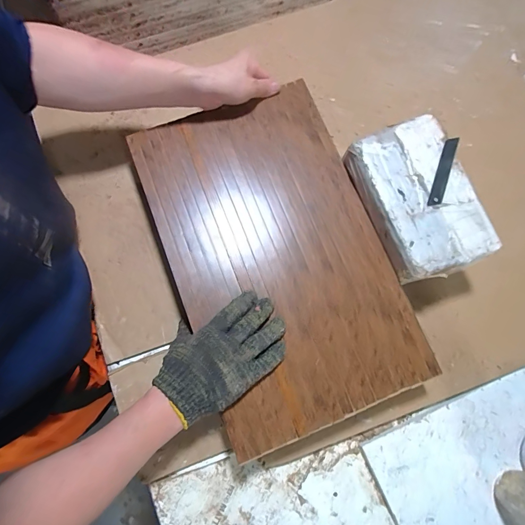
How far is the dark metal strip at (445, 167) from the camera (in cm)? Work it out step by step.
Edge pixels: (452, 138), (433, 206)
Actual span ≈ 9.3 cm
Span in pixels = √((452 − 433)² + (206 − 138)²) = 71 px
Focal length ≈ 330 px
Depth = focal length × actual span ÷ span in pixels = 330 × 9.3 ÷ 71 = 43.2 cm
